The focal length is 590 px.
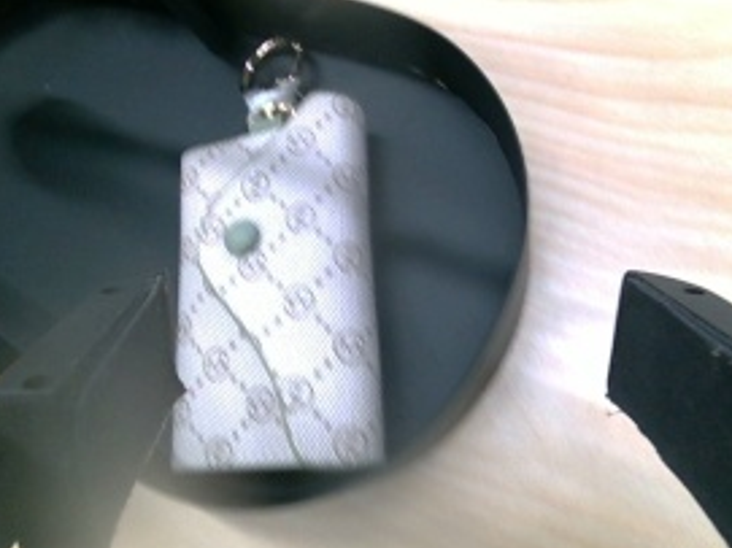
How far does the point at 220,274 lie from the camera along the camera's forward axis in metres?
0.162

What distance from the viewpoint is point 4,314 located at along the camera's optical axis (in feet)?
0.723

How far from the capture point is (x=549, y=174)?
0.572 feet

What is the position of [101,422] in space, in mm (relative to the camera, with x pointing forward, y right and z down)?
(71, -33, 18)

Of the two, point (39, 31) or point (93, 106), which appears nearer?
point (93, 106)

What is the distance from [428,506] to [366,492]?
0.057ft

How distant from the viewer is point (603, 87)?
0.177m

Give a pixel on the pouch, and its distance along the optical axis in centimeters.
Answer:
[282,279], 15.6 centimeters

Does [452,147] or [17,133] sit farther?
[17,133]

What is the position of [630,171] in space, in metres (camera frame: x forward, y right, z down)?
(0.168, 0.074, -0.029)

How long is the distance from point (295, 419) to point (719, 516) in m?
0.092

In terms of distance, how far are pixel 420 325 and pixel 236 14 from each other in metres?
0.133

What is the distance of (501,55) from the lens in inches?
7.50

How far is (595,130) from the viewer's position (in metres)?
0.174

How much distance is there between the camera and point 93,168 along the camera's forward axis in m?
0.228

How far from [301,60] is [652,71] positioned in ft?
0.370

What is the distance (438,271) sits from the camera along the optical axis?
17.2cm

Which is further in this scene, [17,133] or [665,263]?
[17,133]
